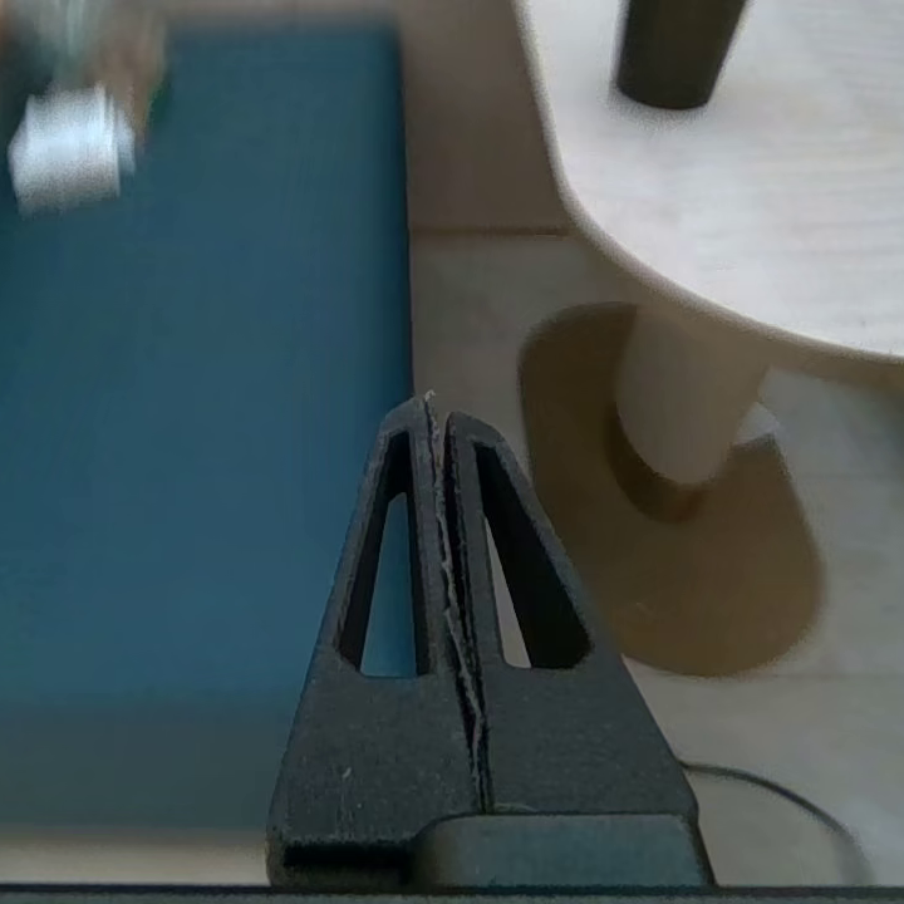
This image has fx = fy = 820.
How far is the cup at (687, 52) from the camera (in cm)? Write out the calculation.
True size: about 6.1 cm
Edge pixels: (621, 42), (725, 58)
Size in the image = sqrt((725 - 621)^2 + (58 - 42)^2) = 105 px
Distance from the camera = focal length * true size / size in the image = 820 * 6.1 / 105 = 47.6 cm
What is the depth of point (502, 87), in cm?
141.5
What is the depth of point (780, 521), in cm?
113.9
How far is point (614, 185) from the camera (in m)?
0.452
